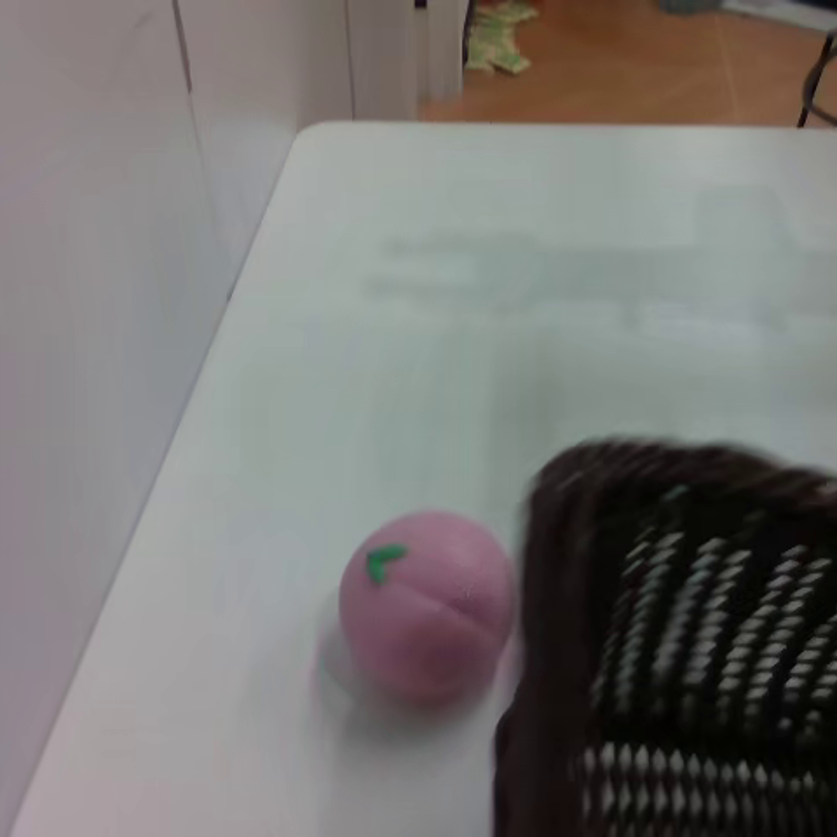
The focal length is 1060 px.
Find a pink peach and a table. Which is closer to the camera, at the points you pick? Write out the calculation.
Pink peach: at (428, 602), depth ≈ 34.8 cm
Table: at (576, 264), depth ≈ 58.9 cm
Comparison: 34.8 < 58.9
Answer: pink peach
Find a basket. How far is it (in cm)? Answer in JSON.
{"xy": [750, 646], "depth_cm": 33.9}
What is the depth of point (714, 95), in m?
2.251
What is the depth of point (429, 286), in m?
0.576
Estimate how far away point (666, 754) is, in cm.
35.1
